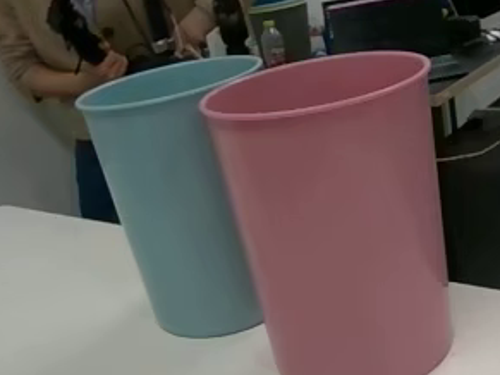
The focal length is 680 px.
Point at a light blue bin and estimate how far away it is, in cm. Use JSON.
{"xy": [155, 152], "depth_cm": 53.1}
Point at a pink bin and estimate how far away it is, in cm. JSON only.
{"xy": [335, 198], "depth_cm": 43.1}
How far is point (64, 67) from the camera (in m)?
1.529
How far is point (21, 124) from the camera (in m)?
1.659
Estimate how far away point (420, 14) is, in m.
1.674
